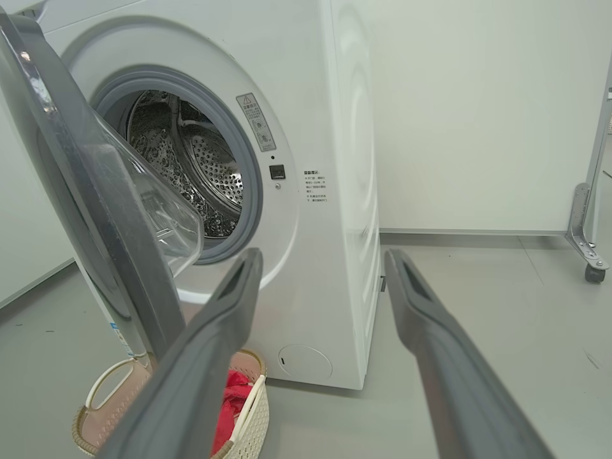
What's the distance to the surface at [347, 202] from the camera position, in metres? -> ~0.456 m
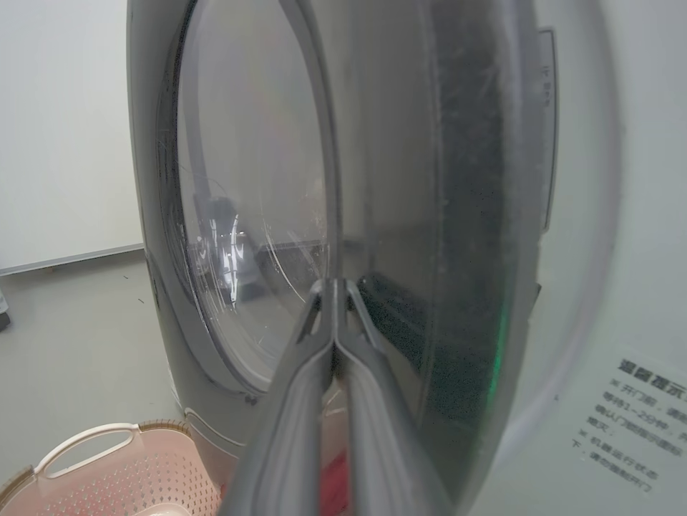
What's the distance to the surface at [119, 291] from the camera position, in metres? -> ~0.969 m
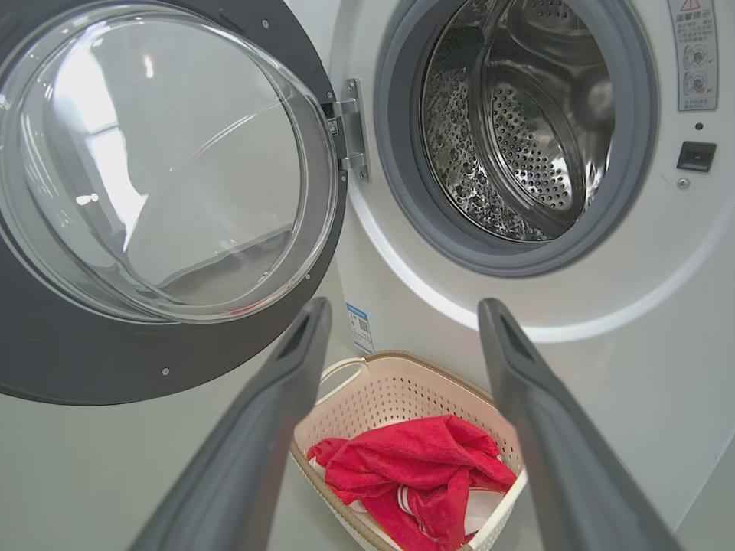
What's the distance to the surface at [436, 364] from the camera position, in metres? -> ~0.558 m
